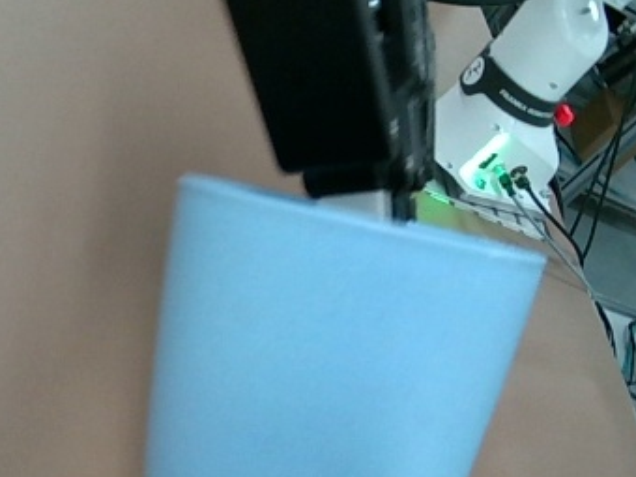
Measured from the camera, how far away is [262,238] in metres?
0.137

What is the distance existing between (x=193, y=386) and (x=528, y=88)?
0.820m

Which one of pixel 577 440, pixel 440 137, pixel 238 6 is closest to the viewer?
pixel 238 6

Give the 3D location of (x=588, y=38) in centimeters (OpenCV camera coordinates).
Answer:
(29.8, -22.1, 86.2)

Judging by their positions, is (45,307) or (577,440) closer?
(45,307)

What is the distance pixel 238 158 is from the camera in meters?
0.780

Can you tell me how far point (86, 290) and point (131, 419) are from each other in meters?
0.115

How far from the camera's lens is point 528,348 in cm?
83.8

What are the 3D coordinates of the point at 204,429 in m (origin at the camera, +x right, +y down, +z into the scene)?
(-0.024, 0.040, 0.148)

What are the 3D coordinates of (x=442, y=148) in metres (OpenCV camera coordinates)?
(0.155, -0.113, 0.957)

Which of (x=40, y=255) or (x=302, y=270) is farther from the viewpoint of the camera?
(x=40, y=255)

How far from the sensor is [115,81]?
0.754m

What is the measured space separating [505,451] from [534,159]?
0.398m

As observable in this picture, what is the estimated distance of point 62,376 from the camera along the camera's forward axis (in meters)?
0.508

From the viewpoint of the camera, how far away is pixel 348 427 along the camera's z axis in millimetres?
139

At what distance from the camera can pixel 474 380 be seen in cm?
14.6

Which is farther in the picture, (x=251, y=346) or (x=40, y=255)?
(x=40, y=255)

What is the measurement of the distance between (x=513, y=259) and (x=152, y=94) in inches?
26.95

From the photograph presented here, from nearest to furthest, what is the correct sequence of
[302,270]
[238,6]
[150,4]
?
[302,270]
[238,6]
[150,4]

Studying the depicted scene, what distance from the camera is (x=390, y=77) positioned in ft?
0.737

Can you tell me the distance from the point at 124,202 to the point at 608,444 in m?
0.570

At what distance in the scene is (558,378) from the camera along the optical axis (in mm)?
828
